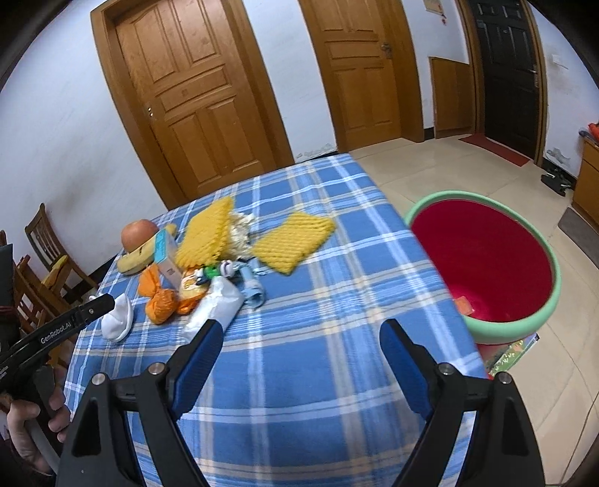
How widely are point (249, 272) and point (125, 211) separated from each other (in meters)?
1.676

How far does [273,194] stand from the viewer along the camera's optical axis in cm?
37.1

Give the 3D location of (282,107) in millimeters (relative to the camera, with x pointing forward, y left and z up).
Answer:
(1296, 120, 1025)

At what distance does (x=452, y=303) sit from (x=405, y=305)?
0.144ft

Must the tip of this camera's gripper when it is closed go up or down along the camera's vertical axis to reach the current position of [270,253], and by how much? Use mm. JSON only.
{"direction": "up", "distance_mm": 44}

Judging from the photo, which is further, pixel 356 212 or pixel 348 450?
pixel 356 212

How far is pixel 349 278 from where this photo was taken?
21.4 cm

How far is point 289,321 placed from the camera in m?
0.199

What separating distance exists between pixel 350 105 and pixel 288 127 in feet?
2.227

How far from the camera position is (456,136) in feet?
5.937

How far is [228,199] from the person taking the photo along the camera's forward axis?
0.248 meters

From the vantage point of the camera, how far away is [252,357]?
182mm

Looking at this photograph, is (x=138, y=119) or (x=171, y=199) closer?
(x=138, y=119)

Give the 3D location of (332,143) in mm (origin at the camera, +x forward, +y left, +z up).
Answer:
(1585, -246, 895)

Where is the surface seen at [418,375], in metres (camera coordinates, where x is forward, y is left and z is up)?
(0.068, -0.043, -0.042)

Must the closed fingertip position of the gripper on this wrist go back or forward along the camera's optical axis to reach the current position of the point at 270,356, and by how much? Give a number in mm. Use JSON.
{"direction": "forward", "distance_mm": 50}

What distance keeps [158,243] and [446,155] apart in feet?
6.909

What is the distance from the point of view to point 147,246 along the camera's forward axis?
12.44 inches

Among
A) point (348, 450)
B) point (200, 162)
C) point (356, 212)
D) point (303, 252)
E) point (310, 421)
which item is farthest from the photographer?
point (200, 162)

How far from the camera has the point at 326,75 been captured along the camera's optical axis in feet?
4.002

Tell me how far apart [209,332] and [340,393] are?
0.346 ft

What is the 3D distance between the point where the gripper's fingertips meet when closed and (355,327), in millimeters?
69

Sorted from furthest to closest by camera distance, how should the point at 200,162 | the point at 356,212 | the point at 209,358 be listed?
1. the point at 200,162
2. the point at 356,212
3. the point at 209,358

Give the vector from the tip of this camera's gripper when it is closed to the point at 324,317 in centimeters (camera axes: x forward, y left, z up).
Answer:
(6.3, -2.0, -1.3)

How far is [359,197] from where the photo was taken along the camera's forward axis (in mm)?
303

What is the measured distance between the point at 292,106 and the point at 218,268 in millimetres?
1511
